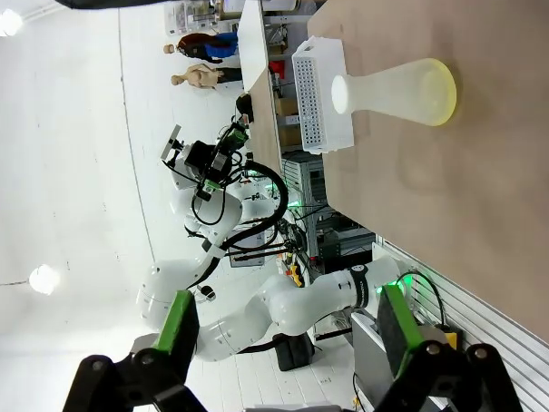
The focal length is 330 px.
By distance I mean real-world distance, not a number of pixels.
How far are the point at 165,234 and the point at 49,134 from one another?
2242 millimetres

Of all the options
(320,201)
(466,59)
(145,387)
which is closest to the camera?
(145,387)

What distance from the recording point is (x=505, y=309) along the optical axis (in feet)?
1.16

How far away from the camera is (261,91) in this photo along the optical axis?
6.345ft

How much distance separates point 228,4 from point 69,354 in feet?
14.27

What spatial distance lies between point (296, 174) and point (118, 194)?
3.17 m

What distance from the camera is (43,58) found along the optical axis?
3.53 metres

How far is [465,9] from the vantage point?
0.33 m

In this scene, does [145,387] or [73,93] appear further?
[73,93]

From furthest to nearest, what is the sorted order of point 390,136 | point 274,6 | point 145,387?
point 274,6
point 390,136
point 145,387

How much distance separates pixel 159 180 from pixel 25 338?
290.8 cm

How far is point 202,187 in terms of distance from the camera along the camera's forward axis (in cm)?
63.1

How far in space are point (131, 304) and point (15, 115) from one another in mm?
3219

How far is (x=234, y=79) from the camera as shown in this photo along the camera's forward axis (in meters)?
4.41

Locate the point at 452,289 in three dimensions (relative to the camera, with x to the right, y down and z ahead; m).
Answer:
(0.409, 0.190, 0.665)

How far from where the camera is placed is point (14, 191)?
12.097 feet

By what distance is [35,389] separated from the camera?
2363 millimetres

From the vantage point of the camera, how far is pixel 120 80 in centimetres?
396.2

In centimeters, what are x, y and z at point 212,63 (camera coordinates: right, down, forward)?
(-87.8, -202.4, 434.7)

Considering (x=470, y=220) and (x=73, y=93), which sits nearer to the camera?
(x=470, y=220)

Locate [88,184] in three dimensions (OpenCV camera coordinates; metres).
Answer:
(-2.567, -0.299, 4.049)

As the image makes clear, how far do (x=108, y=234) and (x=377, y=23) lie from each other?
4.54 metres

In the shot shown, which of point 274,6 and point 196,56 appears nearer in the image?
point 274,6
